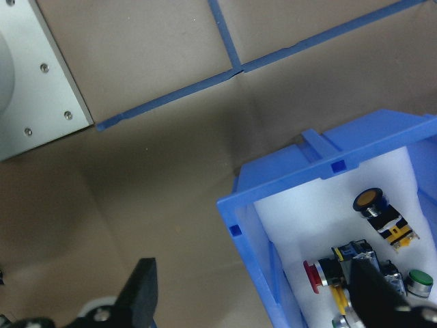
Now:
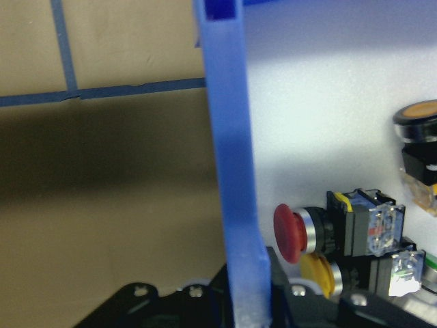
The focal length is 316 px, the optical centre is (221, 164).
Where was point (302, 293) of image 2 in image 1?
on the gripper
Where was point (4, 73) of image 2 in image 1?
[183, 68]
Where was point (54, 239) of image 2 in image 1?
hidden
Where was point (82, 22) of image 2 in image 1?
[236, 5]
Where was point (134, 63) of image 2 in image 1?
[285, 27]
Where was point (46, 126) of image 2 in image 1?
[221, 103]
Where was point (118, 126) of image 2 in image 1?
[280, 88]
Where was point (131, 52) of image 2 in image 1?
[280, 18]
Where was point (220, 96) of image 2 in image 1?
moved
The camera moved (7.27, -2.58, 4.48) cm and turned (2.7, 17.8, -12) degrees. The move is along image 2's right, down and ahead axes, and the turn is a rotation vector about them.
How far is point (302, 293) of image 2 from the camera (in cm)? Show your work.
Match in image 1: it moves with the camera, so can't triangulate
Depth ≈ 11.1 cm
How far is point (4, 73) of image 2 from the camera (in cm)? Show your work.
Match in image 1: (183, 68)
Lens distortion: small
Corrected for the turn = (183, 68) rotated by (-2.7, -17.8, 12) degrees = (100, 60)
Parallax in x = 100 − 4 = 96 px
Pixels from centre = 100 − 221 = -121 px
Depth = (focal length × move right − pixels from centre × move ahead) ÷ parallax = (316 × 7.27 − (-121) × 4.48) ÷ 96 = (2297.32 − (-542.08)) ÷ 96 = 2839.4 ÷ 96 = 29.6 cm
